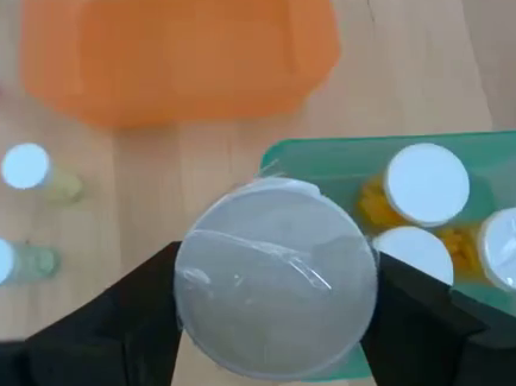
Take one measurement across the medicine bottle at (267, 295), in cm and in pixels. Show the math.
Real size ~ 4.4 cm
Edge pixels: (212, 359), (343, 209)
Size in the image = sqrt((343 - 212)**2 + (359 - 209)**2) = 199 px
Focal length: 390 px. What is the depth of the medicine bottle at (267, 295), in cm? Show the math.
Depth = focal length * real size / size in the image = 390 * 4.4 / 199 = 8.6 cm
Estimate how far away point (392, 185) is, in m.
0.21
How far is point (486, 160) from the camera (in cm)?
27.5
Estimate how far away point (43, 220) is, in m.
0.27
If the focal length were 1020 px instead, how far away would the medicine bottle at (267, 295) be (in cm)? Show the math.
Depth = focal length * real size / size in the image = 1020 * 4.4 / 199 = 22.6 cm
